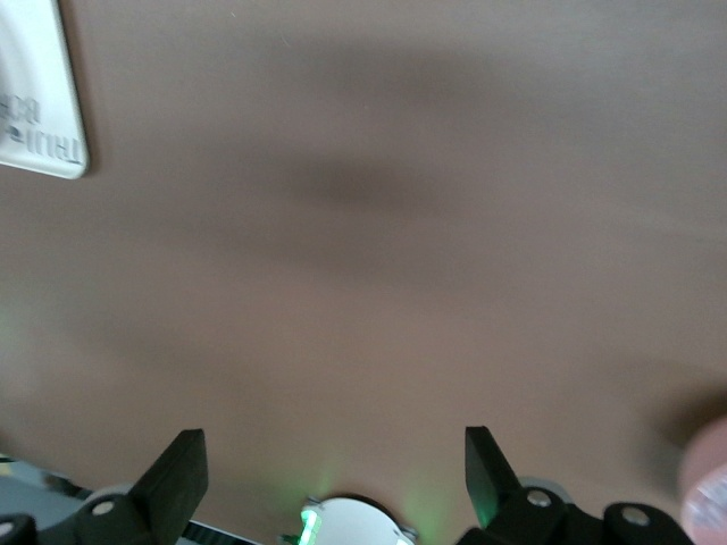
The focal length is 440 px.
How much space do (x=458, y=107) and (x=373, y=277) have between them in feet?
0.661

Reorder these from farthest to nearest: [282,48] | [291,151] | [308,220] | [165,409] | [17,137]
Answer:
[165,409], [17,137], [308,220], [291,151], [282,48]

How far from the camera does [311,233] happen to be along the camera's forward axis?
49.6 cm

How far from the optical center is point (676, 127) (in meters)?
0.363

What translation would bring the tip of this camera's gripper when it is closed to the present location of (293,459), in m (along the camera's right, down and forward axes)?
(-0.102, 0.229, 0.519)

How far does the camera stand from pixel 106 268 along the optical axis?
1.973 feet

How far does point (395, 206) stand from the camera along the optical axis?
0.456 metres

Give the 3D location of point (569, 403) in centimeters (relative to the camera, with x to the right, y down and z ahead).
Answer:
(23.7, 15.1, 51.0)

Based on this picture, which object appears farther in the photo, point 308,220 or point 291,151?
point 308,220

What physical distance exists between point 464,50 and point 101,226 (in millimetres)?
489

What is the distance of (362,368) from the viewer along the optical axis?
22.24 inches

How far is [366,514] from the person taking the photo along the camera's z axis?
67.0cm

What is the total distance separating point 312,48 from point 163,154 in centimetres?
21.7

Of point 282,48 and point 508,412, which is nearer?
point 282,48

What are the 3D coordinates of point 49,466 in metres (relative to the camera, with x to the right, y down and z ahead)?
(-0.652, 0.395, 0.897)

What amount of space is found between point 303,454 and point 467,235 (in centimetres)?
43.5

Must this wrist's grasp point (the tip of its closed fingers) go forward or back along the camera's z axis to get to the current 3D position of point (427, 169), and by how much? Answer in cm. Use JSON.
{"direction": "forward", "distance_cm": 26.7}

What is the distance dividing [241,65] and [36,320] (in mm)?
553

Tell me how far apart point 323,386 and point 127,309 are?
0.303 m

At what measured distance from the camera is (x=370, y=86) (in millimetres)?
410

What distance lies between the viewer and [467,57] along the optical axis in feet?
1.243

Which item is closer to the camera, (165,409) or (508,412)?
(508,412)

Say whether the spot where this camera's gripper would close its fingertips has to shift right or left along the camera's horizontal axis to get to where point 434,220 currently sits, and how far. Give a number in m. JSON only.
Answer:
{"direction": "right", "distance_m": 0.081}

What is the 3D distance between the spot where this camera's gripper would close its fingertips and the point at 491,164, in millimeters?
326

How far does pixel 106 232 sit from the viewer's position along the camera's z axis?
22.52 inches

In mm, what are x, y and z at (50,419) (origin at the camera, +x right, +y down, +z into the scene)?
(-591, 272, 815)

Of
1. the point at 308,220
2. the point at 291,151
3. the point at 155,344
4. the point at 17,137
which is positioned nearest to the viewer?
the point at 291,151
